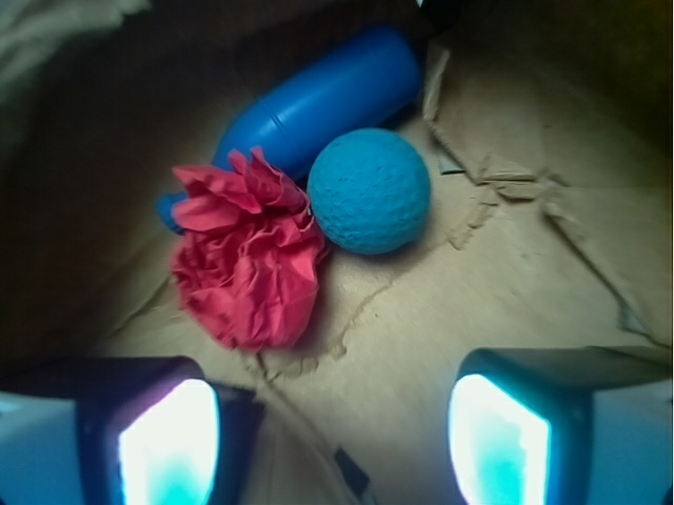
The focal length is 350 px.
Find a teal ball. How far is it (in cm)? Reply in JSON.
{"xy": [369, 188], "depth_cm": 10.1}
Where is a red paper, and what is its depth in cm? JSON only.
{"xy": [251, 249], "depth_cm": 10.6}
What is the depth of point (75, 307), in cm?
13.4
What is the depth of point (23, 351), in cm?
11.8
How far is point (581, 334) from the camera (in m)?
0.102
